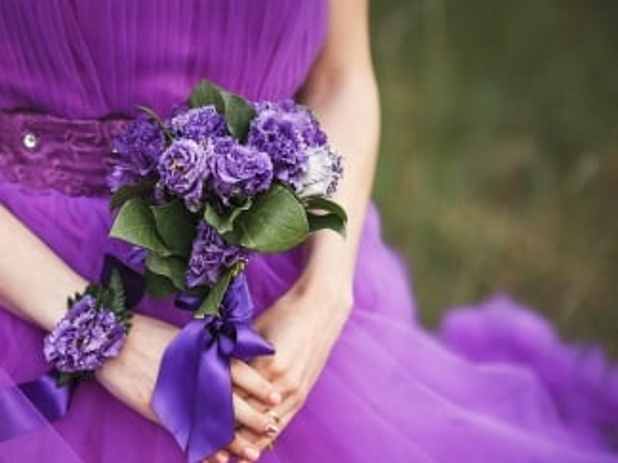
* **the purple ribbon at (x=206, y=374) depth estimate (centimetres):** 115.0
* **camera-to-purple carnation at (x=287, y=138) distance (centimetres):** 107.4
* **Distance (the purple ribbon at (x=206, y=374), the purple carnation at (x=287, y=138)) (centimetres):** 21.9
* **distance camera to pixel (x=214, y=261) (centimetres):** 110.1
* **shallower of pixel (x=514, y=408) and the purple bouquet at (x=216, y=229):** purple bouquet at (x=216, y=229)
